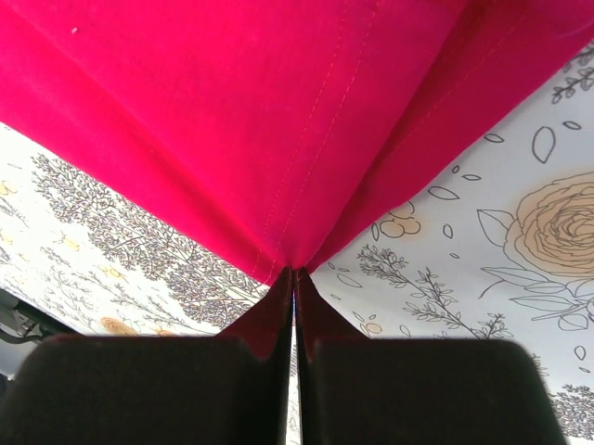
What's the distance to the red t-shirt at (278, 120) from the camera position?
11.3 cm

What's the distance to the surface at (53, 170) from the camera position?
17.1 cm

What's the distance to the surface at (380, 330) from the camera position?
16.6 cm

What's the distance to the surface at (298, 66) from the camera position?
9.9 cm

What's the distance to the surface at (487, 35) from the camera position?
8.0 cm

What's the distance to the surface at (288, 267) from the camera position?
14.5 cm

